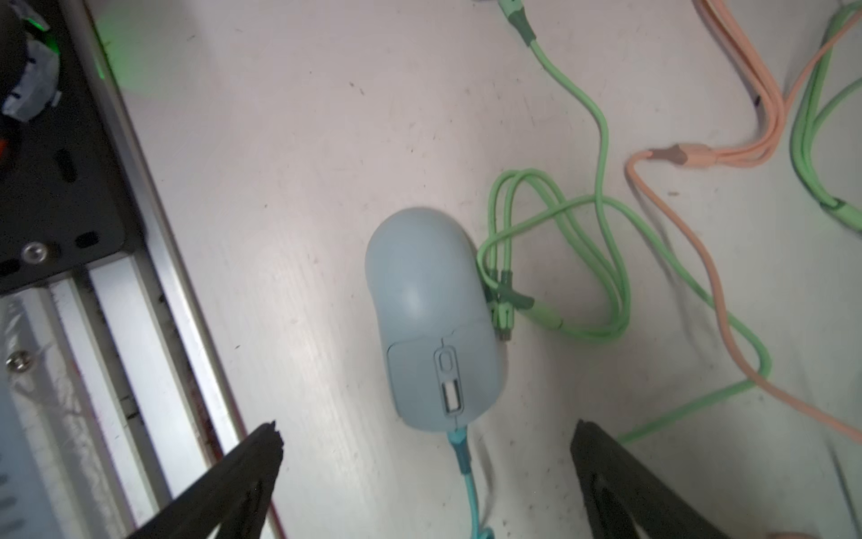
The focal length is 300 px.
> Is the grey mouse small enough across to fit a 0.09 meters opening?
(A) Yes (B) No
A
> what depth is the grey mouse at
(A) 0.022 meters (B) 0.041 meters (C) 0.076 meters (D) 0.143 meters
D
